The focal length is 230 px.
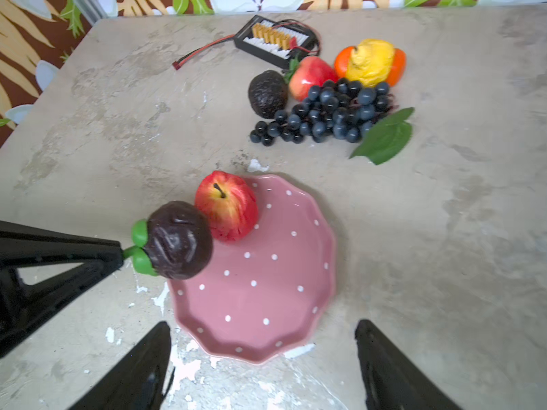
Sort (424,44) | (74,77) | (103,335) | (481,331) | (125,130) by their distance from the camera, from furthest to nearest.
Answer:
(74,77)
(125,130)
(424,44)
(103,335)
(481,331)

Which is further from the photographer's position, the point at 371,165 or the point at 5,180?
the point at 5,180

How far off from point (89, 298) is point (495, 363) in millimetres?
451

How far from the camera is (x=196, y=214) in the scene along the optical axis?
18.3 centimetres

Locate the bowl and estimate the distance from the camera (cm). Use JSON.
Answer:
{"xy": [271, 301], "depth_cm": 25.2}

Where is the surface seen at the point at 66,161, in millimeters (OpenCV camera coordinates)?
(-380, -74, 400)

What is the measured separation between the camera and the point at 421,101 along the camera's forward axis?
32.6 cm

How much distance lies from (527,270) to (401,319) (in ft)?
0.42

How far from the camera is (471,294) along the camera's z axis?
236 millimetres

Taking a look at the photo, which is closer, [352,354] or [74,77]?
[352,354]

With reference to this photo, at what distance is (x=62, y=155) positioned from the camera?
0.41m

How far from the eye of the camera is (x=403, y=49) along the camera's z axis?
36.8 centimetres

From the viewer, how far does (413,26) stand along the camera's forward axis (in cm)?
38.3

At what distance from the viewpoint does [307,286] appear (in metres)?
0.25

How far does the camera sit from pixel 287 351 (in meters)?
0.22

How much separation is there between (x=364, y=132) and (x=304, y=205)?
109 mm

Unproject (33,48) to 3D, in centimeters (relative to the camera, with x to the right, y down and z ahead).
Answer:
(-56.3, -34.2, 50.4)

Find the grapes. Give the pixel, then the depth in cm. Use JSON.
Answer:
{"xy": [328, 110], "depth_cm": 28.3}

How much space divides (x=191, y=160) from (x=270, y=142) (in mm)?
126
